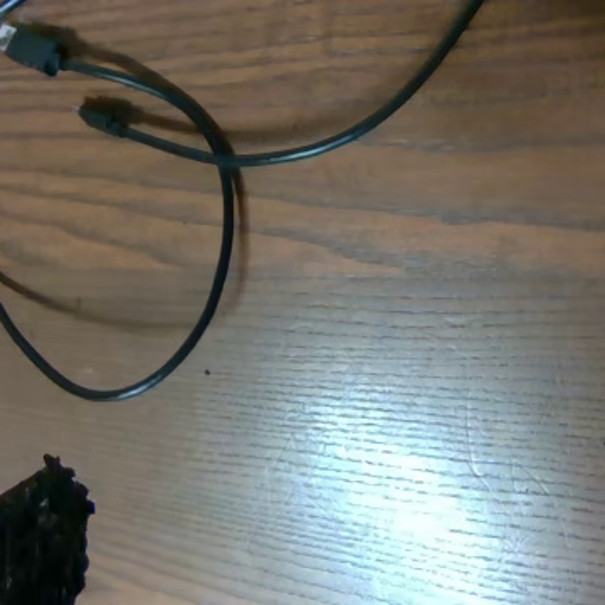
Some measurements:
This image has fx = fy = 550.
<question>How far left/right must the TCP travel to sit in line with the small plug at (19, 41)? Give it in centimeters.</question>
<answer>Left by 13.7 centimeters</answer>
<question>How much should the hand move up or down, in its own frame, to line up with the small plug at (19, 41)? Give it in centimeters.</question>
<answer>Up by 7.6 centimeters</answer>
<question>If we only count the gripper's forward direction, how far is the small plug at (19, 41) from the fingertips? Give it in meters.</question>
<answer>Approximately 0.189 meters</answer>
